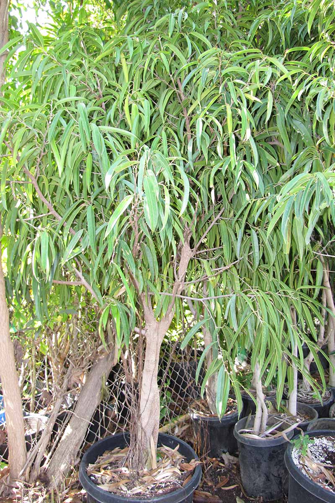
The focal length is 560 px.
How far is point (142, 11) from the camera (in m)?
2.195
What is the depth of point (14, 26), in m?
2.431
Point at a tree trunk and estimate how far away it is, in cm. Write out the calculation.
Location: (149, 398)
Edge pixels: (146, 465), (155, 322)
Apparent size = sqrt((155 - 146)^2 + (465 - 322)^2) = 143 px
True size ≈ 56.6 cm
Depth = focal length * true size / apparent size = 560 * 56.6 / 143 = 221.7 cm
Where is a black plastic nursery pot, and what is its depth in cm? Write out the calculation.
Location: (215, 433)
Edge pixels: (189, 416), (236, 446)
Apparent size = sqrt((236 - 189)^2 + (446 - 416)^2) = 56 px
True size ≈ 26.1 cm
Depth = focal length * true size / apparent size = 560 * 26.1 / 56 = 261.0 cm
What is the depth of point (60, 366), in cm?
264.1
